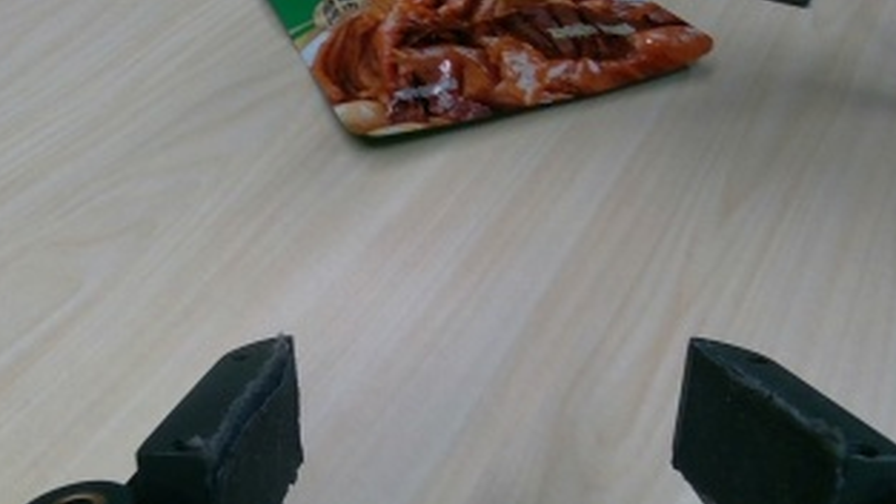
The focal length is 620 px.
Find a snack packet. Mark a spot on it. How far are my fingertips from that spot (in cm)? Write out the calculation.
Where the fingertips would meet: at (491, 376), depth ≈ 11.2 cm
Snack packet: at (502, 52), depth ≈ 24.8 cm
Ahead = object depth - fingertip depth = 24.8 - 11.2 = 13.6 cm
Right of the fingertips ≈ 1.7 cm
Down from the fingertips ≈ -12.1 cm
Total distance = √(ahead² + right² + down²) = √(13.6² + 1.7² + (-12.1)²) = 18.3 cm
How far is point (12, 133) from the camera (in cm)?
23.2
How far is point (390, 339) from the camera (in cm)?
18.0
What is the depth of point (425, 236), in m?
0.204
